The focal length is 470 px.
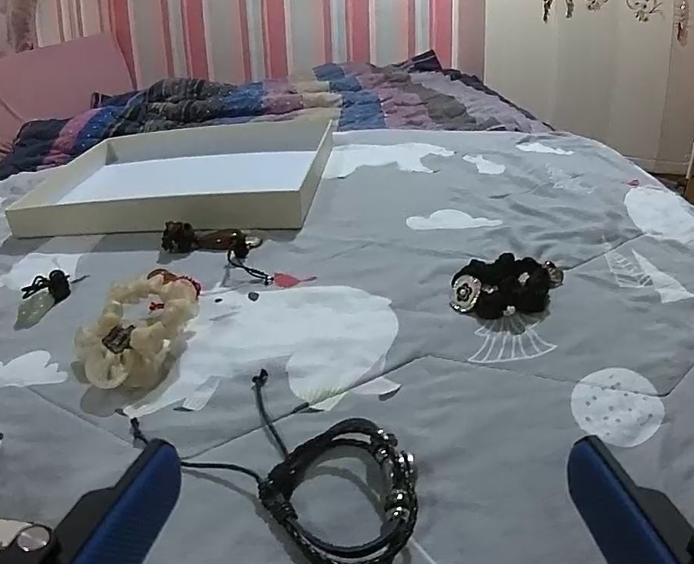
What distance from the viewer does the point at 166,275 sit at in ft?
1.084

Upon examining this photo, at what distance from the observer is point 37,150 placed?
4.952ft

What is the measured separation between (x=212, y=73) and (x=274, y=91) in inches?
43.54

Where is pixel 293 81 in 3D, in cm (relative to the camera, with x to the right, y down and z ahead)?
(-30.2, -110.8, 242.3)

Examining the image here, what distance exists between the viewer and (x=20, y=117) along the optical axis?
1.683 m

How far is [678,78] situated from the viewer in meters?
2.173

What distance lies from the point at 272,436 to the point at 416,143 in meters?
0.457

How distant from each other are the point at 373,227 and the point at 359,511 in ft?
0.833

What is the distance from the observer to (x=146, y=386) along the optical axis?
0.240 metres

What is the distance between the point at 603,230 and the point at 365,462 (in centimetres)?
31.0

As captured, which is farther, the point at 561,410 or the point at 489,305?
the point at 489,305

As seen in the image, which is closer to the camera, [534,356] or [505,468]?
[505,468]

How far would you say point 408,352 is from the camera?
25.9 cm

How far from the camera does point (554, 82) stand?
2.283 meters

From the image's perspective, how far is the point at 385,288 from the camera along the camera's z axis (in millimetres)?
313

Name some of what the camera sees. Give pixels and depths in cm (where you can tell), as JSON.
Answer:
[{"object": "bedspread", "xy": [599, 275], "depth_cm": 31.7}, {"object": "black braided bracelet", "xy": [351, 498]}, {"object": "white tray", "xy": [157, 220], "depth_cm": 39.3}]

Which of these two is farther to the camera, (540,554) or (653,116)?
(653,116)

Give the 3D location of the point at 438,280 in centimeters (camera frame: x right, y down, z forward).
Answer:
(6.3, -0.1, 32.0)
